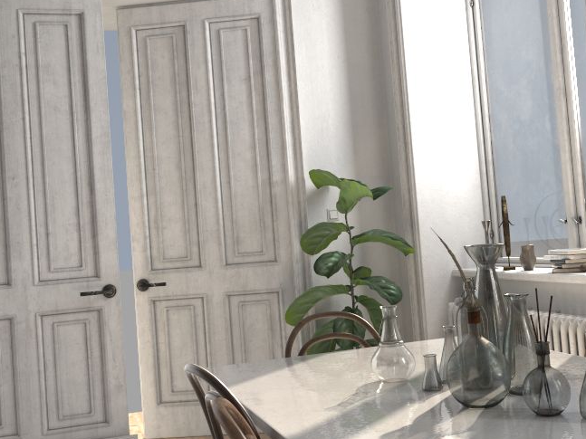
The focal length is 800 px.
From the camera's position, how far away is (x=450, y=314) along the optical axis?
15.9 ft

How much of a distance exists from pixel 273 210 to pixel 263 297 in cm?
56

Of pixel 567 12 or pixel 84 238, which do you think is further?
pixel 84 238

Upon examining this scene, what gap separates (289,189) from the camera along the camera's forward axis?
16.8 ft

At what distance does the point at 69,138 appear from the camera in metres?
4.80

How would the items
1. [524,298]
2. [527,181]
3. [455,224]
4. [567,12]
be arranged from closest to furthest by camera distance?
[524,298] < [567,12] < [527,181] < [455,224]

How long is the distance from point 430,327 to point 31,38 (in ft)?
9.72

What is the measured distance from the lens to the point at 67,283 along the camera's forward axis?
187 inches

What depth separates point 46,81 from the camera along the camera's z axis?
4.77 metres

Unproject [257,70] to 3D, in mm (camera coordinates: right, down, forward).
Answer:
(-228, -967, 5179)

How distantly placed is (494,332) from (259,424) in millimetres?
705

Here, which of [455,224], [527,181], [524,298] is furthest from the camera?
[455,224]

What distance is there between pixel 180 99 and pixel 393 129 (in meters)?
1.40

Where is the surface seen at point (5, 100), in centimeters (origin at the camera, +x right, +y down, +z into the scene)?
(-166, -69, 469)

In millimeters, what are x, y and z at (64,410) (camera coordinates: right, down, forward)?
(-1322, 1107, 4731)

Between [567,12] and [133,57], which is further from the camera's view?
[133,57]

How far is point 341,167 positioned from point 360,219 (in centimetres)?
36

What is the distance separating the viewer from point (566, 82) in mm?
4220

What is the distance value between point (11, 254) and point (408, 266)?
237 centimetres

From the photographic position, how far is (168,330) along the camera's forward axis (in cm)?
523

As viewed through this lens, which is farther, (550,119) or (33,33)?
(33,33)

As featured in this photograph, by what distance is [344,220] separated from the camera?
17.1ft

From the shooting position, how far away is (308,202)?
5154 millimetres
